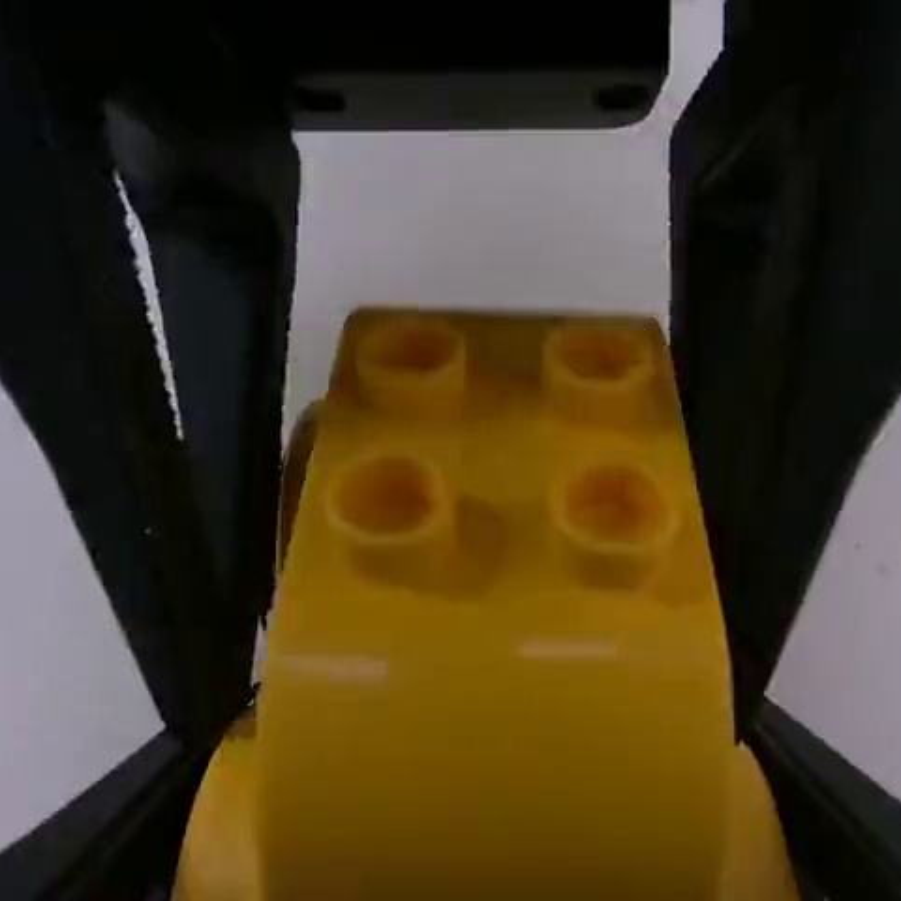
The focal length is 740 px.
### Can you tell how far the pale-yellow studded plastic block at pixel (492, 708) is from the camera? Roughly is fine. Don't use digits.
five centimetres

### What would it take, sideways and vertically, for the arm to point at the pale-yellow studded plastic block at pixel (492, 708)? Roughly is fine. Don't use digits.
right by zero centimetres / up by three centimetres

